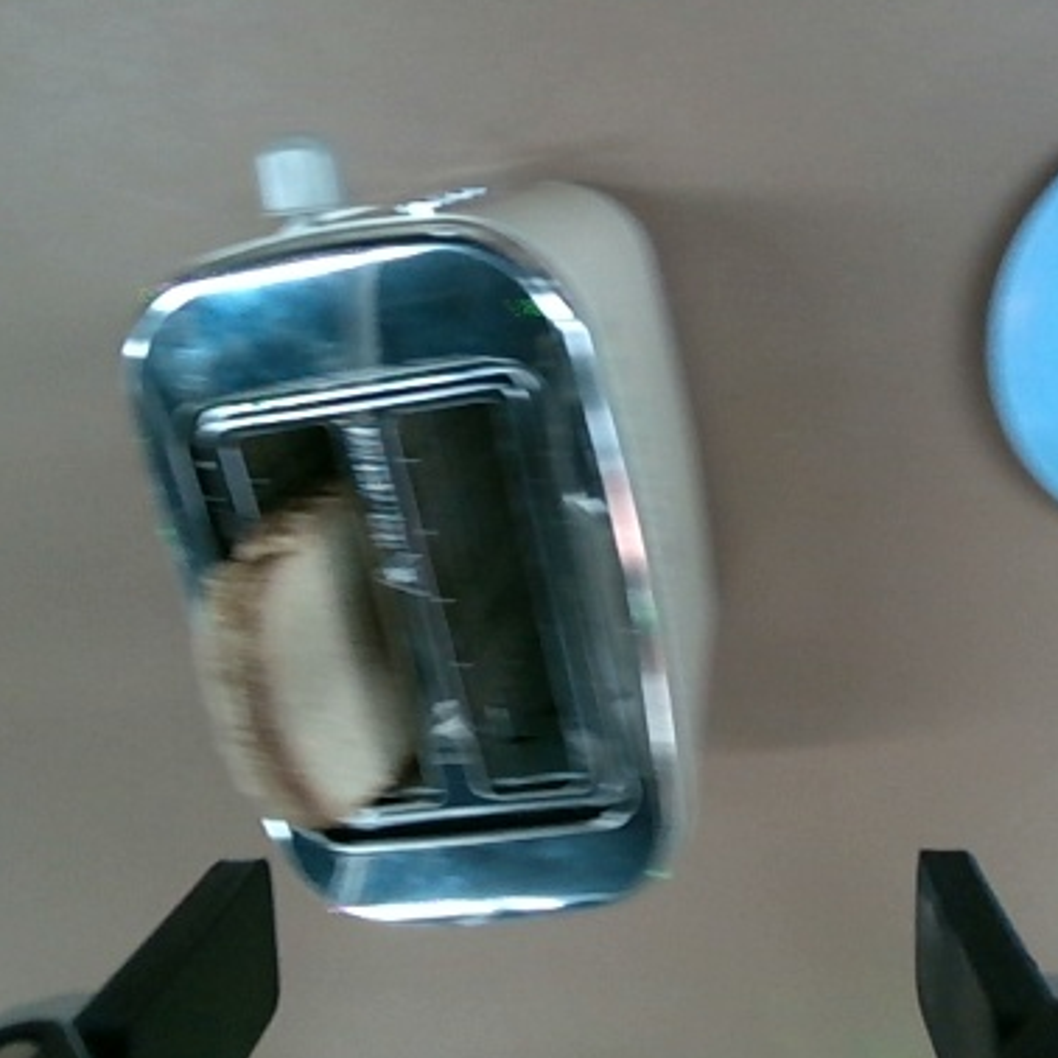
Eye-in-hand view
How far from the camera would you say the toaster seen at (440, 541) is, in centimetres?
about 34.3 centimetres
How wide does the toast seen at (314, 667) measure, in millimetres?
about 61 millimetres
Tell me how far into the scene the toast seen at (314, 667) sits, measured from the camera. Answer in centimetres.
about 33.3 centimetres
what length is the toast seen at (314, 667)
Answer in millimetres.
about 96 millimetres
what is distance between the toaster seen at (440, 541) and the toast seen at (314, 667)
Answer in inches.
about 2.1 inches
